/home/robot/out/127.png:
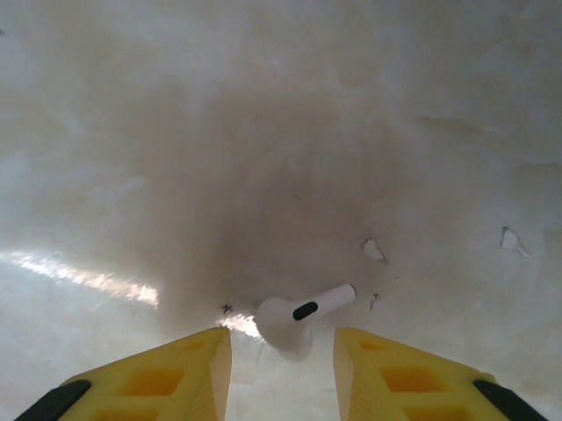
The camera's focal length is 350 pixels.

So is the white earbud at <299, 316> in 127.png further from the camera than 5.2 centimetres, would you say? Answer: yes
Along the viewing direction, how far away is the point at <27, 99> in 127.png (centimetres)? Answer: 9.0 centimetres
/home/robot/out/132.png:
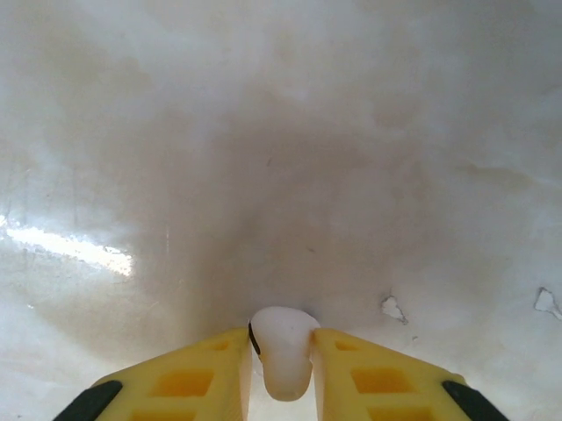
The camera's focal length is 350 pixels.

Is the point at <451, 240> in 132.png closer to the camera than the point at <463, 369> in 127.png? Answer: no
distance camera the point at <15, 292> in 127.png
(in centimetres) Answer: 10.0 centimetres
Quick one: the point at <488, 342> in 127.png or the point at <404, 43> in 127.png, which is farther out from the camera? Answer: the point at <488, 342> in 127.png
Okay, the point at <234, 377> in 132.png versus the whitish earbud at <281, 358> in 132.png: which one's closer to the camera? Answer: the point at <234, 377> in 132.png
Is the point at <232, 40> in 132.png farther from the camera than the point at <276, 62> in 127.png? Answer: no
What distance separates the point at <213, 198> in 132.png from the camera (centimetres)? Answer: 8.3 centimetres
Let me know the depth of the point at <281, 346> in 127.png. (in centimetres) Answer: 11.6 centimetres
